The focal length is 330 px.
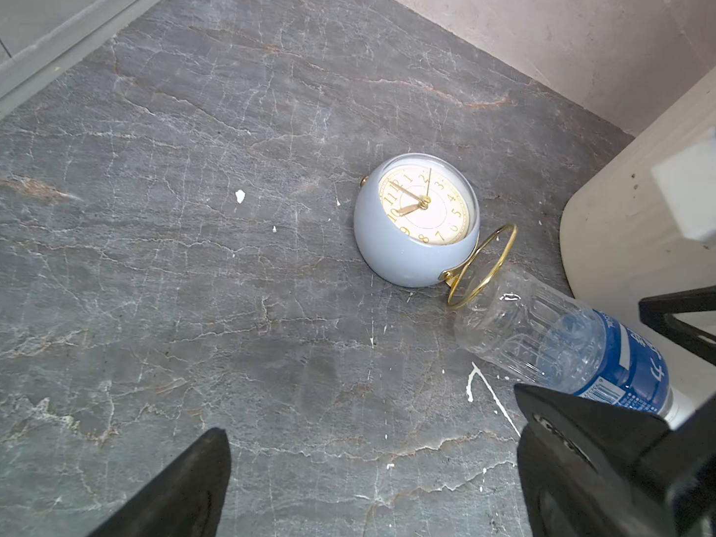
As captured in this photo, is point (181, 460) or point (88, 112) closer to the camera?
point (181, 460)

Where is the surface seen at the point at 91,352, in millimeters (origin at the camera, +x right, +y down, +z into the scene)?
(-140, 41, 185)

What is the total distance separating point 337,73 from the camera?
1.046 feet

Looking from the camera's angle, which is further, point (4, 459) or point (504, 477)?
point (504, 477)

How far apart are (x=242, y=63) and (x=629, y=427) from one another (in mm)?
345

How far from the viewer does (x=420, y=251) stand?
203mm

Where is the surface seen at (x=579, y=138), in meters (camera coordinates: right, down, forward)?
(0.269, -0.148, 0.382)

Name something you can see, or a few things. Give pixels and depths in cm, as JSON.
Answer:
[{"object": "bottle", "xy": [569, 349], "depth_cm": 19.4}]

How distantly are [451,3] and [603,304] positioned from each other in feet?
1.234

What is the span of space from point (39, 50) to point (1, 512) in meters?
0.332

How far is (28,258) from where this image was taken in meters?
0.195

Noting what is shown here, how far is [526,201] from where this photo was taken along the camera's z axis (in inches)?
12.37

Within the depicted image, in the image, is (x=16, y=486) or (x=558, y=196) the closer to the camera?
(x=16, y=486)

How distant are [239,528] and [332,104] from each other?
0.964ft

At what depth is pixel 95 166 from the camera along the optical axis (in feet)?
0.738

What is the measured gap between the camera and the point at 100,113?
0.791ft

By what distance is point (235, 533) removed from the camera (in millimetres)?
169

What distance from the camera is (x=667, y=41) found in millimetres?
356
